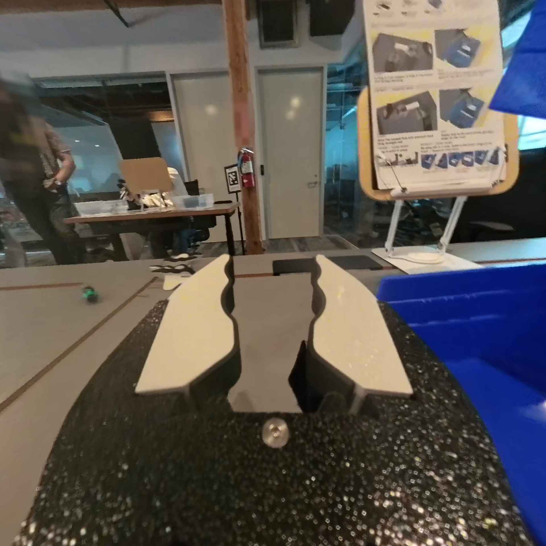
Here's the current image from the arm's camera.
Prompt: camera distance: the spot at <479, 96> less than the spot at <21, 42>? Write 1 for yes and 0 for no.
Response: 1

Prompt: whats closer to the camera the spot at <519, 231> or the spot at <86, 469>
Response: the spot at <86, 469>

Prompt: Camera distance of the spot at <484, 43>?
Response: 46.7 centimeters

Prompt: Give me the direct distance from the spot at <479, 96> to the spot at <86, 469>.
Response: 74.7 centimeters

